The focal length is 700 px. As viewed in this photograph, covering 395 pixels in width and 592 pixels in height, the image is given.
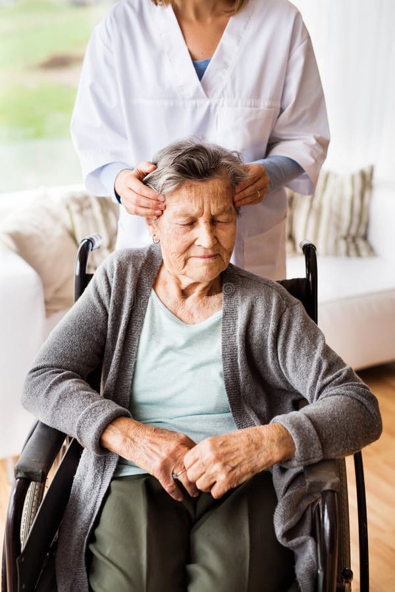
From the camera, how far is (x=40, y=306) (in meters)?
2.36

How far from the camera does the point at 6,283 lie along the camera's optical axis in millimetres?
2311

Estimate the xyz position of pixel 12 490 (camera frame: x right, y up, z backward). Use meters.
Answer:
(-0.35, -0.36, -1.31)

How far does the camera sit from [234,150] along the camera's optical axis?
1.73 m

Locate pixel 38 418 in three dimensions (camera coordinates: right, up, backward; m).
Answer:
(-0.34, -0.26, -1.51)

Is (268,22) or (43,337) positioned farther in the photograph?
(43,337)

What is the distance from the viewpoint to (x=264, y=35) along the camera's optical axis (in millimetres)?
1798

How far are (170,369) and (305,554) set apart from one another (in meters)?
0.49

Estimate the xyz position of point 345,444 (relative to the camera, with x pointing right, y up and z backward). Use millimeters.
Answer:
(292, -293, -1389)

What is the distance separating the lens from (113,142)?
188 cm

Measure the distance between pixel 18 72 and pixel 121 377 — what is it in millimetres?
2272

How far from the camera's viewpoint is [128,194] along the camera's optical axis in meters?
1.62

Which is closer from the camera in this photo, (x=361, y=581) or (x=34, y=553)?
(x=34, y=553)

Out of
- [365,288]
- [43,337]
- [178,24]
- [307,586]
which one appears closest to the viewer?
[307,586]

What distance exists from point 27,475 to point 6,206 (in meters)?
1.88

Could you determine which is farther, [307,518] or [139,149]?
[139,149]

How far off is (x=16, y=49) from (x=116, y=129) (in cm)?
172

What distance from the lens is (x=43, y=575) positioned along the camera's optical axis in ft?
4.64

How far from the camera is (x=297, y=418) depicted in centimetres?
140

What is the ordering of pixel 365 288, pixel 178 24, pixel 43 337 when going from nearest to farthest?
1. pixel 178 24
2. pixel 43 337
3. pixel 365 288

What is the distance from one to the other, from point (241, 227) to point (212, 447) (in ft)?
2.30

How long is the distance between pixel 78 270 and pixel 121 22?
0.65 meters

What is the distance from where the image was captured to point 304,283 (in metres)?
1.80
